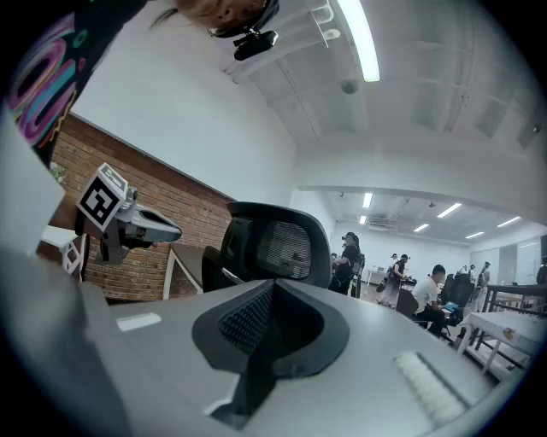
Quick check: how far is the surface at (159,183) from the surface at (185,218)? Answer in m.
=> Approximately 0.43 m.
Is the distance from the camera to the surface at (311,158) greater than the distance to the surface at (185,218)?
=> yep
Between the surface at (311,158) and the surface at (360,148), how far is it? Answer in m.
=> Somewhere around 0.85 m.
